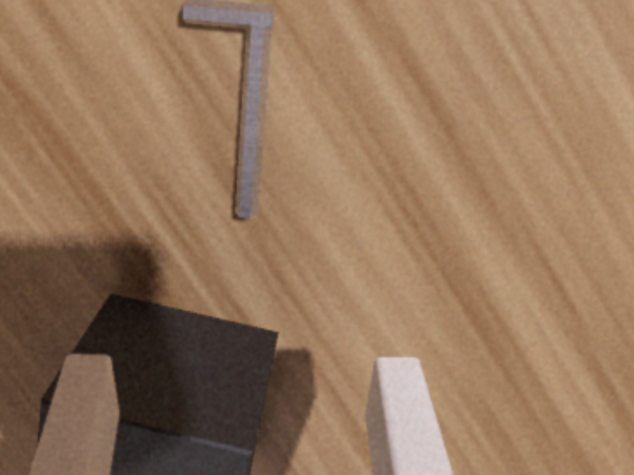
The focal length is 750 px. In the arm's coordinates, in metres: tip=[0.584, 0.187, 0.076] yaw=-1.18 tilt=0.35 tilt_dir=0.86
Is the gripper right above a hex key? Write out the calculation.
Hex key: at (251, 90)
Going straight down, the gripper lands at: (273, 274)
Error right in the image: about -0.004 m
Error up in the image: about 0.036 m
Image right, in the arm's axes = (cos(yaw), sin(yaw)) = (cos(-1.18), sin(-1.18)) = (0.381, -0.925)
Image up, in the arm's axes = (-sin(yaw), cos(yaw)) = (0.925, 0.381)
Move = error right * image right + error up * image up = -0.004 * (0.381, -0.925) + 0.036 * (0.925, 0.381) = (0.032, 0.017) m
New position = tip + move = (0.584, 0.187) + (0.032, 0.017) = (0.616, 0.204) m
Length of the move = sqrt(0.032^2 + 0.017^2) = 0.036 m
Lined up (within 0.02 m)? 0.036 >= 0.02, so no
